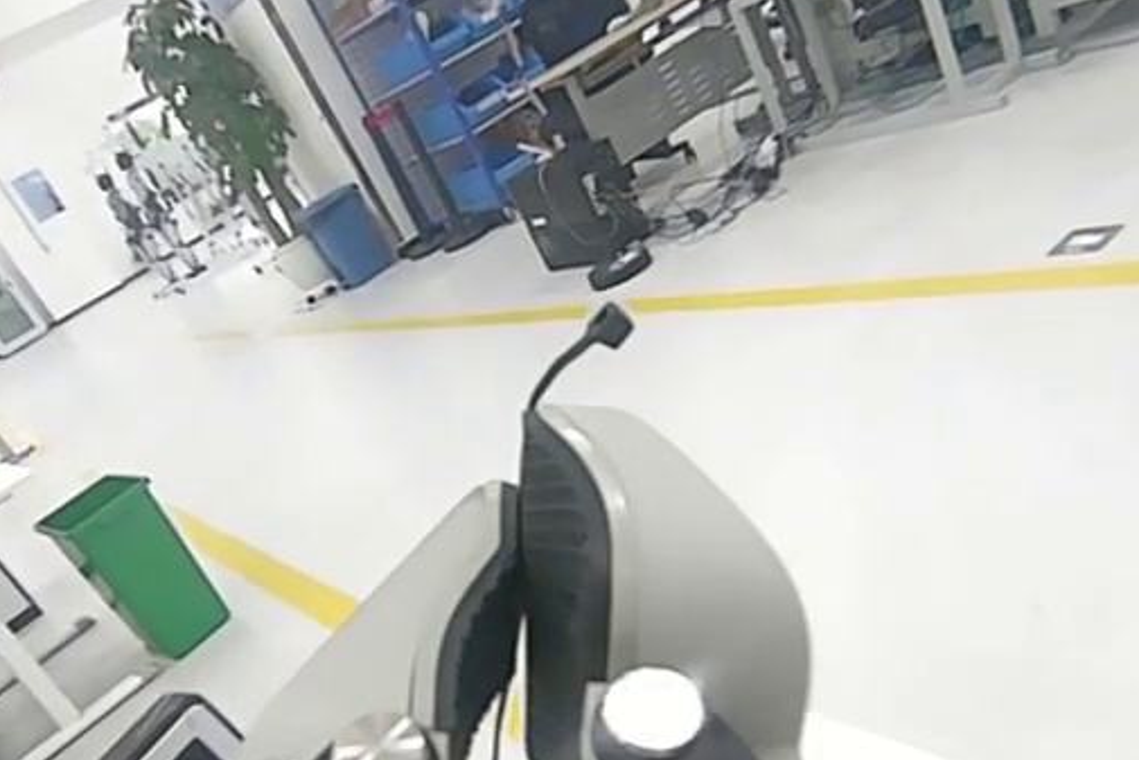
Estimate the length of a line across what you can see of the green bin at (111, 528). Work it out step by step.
Actual size ≈ 49.6 cm
Edge pixels: (79, 492), (213, 633)
Size in pixels = √((213 - 79)² + (633 - 492)²) = 195 px
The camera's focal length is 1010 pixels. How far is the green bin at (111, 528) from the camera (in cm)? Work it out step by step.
Distance from the camera = focal length · actual size / size in pixels = 1010 · 49.6 / 195 = 256.9 cm
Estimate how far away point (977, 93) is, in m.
3.36
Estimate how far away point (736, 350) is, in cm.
262.7
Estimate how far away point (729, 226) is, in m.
3.52
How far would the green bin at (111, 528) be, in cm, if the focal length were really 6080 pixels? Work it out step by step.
Distance from the camera = focal length · actual size / size in pixels = 6080 · 49.6 / 195 = 1546.5 cm
